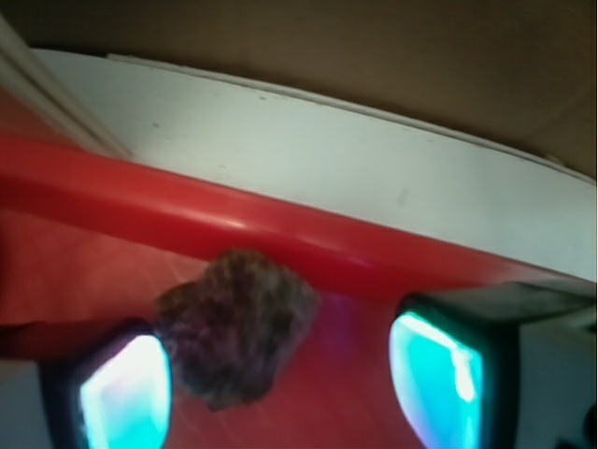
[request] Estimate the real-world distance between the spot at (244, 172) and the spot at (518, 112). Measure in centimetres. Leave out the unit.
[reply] 8.7
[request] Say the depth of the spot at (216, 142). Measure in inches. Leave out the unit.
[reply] 4.0
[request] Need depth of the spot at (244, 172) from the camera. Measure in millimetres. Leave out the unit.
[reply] 100
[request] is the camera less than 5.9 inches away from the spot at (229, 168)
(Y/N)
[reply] Y
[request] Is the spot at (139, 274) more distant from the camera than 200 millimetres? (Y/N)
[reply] N
